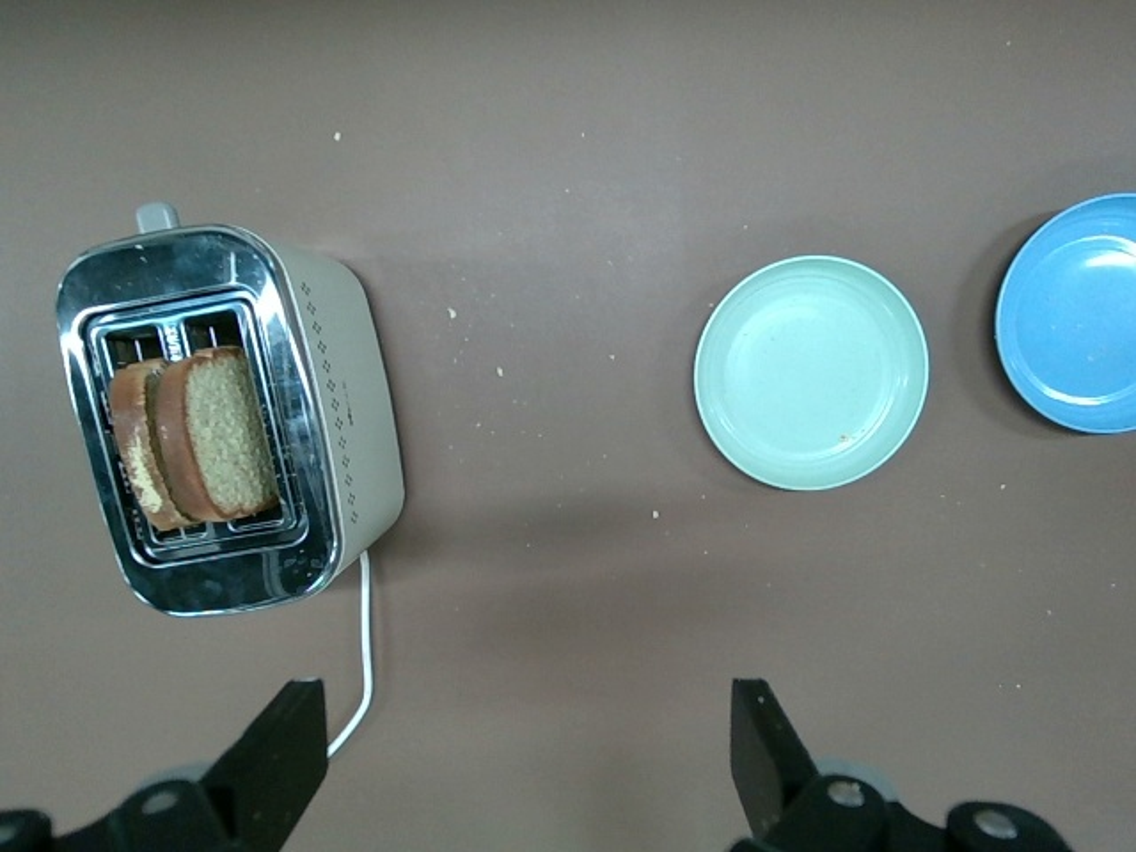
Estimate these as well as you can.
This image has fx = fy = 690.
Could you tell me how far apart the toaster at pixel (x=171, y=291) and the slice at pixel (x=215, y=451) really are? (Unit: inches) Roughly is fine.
Measured point to point, the toaster at pixel (x=171, y=291) and the slice at pixel (x=215, y=451) are 4 inches apart.

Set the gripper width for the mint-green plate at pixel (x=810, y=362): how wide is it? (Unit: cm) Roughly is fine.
The breadth of the mint-green plate at pixel (x=810, y=362) is about 20 centimetres.

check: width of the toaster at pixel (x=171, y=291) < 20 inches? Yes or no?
Yes

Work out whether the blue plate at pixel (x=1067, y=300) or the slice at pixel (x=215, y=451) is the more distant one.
Seen from the camera, of the blue plate at pixel (x=1067, y=300) and the slice at pixel (x=215, y=451) the further one is the blue plate.

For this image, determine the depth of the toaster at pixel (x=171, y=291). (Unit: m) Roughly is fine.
Measured from the camera, the toaster at pixel (x=171, y=291) is 0.42 metres away.

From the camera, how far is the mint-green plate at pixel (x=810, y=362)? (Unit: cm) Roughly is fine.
The mint-green plate at pixel (x=810, y=362) is at a depth of 60 centimetres.

